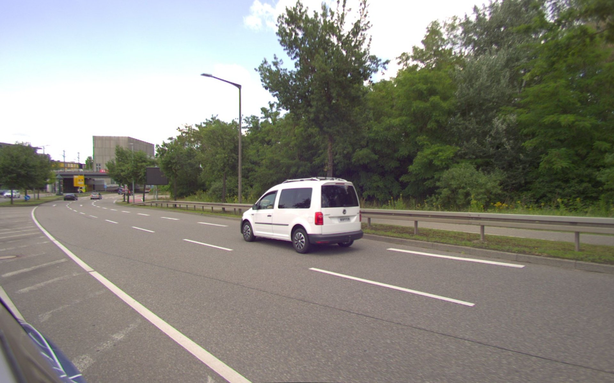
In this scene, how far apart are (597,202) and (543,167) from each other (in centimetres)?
254

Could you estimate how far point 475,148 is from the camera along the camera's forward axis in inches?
684

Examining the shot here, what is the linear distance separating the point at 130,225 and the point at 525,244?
684 inches

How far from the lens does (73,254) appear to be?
333 inches

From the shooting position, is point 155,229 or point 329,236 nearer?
point 329,236

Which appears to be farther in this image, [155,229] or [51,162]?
[51,162]

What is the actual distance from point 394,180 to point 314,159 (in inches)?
225

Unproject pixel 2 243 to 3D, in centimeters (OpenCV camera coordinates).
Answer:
(-1000, 173, 1066)

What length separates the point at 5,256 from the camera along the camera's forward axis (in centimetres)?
829

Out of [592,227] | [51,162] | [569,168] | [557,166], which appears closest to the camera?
[592,227]

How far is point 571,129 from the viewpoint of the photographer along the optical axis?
14635 millimetres

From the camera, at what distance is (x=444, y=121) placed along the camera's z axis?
18.3 m

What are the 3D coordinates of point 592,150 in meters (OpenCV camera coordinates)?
(13.60, -1.83, 14.94)

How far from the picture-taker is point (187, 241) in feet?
35.0

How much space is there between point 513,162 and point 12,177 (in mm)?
54857

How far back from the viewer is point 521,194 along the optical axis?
16.8 m

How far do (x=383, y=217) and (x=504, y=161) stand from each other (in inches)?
557

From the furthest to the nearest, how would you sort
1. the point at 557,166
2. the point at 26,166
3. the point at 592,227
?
1. the point at 26,166
2. the point at 557,166
3. the point at 592,227

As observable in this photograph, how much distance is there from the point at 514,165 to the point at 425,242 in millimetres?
12951

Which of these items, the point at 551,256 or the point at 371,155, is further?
the point at 371,155

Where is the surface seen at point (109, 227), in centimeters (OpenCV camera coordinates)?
(-979, 183, 1618)

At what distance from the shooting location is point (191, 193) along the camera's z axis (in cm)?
5954

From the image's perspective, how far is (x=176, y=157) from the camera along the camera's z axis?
3148cm
